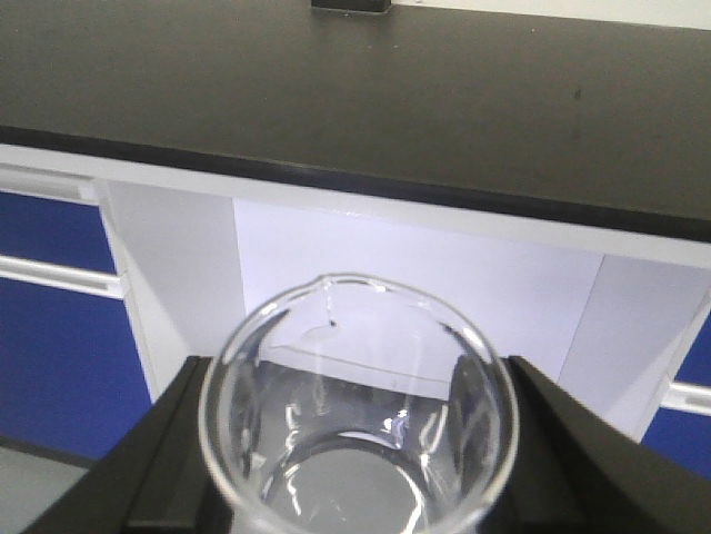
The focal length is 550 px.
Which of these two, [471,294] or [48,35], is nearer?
[48,35]

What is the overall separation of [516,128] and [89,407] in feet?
2.614

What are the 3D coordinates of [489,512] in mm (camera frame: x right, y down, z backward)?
(23, 45, -93)

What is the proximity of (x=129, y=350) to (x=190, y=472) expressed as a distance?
79.8cm

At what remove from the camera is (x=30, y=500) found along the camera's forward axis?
1044 mm

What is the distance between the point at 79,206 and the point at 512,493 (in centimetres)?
69.4

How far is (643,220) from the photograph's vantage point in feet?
1.600

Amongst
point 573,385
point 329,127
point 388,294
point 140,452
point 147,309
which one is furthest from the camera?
point 573,385

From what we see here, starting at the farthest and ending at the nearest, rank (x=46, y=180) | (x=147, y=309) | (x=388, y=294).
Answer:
(x=147, y=309)
(x=46, y=180)
(x=388, y=294)

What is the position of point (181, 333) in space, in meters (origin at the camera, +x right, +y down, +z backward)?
(-0.287, 0.143, -0.922)

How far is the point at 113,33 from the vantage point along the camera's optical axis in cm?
87.5

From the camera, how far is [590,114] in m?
0.665

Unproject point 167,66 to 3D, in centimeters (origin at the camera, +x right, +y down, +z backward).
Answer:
(-25.5, -24.7, -75.7)

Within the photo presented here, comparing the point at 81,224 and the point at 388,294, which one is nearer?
the point at 388,294

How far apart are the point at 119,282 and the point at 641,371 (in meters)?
0.686

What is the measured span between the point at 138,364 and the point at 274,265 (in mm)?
367

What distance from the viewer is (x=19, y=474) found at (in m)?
1.086

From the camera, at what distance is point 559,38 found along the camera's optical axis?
0.941 metres

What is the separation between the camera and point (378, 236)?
1.026 metres

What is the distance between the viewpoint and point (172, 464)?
8.5 cm

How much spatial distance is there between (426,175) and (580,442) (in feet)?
1.493

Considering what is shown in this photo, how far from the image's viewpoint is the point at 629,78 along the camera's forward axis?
776mm
